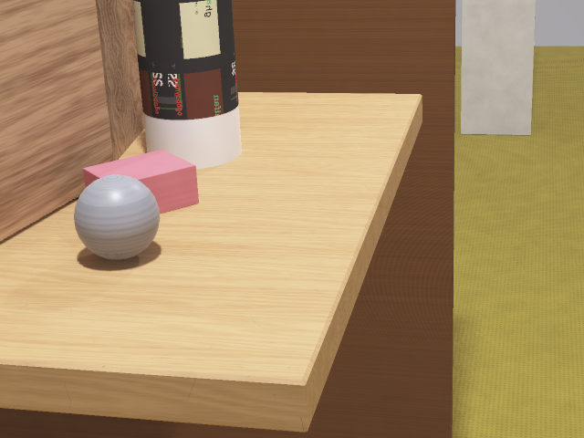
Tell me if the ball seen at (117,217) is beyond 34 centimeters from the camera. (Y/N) Y
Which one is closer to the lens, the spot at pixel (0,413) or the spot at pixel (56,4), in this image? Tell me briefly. The spot at pixel (56,4) is in front.
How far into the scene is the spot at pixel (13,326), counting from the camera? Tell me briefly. Maybe 60.0 centimeters.
